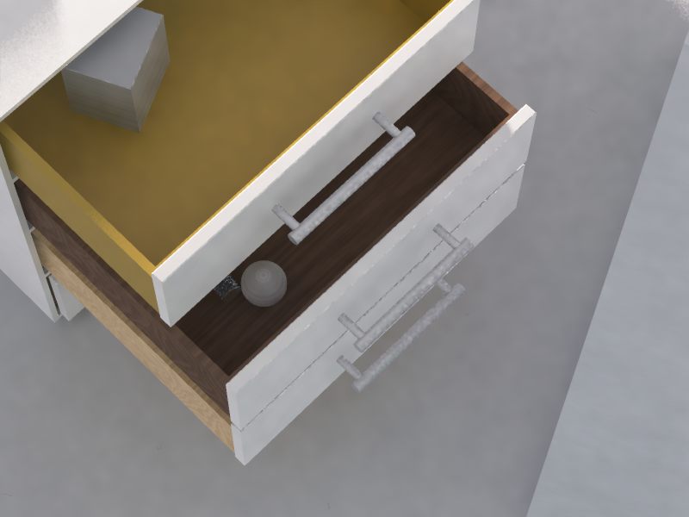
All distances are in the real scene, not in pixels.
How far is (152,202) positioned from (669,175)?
24.66 inches

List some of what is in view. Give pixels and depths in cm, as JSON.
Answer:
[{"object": "ball", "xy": [263, 283], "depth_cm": 180.6}]

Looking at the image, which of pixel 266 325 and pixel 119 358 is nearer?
pixel 266 325

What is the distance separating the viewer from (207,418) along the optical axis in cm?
188.4

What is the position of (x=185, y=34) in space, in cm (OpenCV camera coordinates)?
(-13.6, -19.1, 181.5)

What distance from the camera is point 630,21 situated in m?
2.201

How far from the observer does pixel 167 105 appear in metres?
1.790

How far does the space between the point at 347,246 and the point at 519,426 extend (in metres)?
0.297

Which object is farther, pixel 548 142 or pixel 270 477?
pixel 548 142

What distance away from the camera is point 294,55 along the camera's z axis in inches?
71.20

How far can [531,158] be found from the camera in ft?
7.028

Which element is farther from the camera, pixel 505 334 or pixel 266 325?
pixel 505 334

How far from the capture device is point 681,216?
50.39 inches

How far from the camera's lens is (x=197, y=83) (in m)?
1.798

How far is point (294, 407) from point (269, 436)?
3.4 cm

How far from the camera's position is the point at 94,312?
1.940 meters

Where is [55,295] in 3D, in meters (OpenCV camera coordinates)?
(-0.275, 0.036, 2.022)

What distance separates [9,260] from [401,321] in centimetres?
38.4
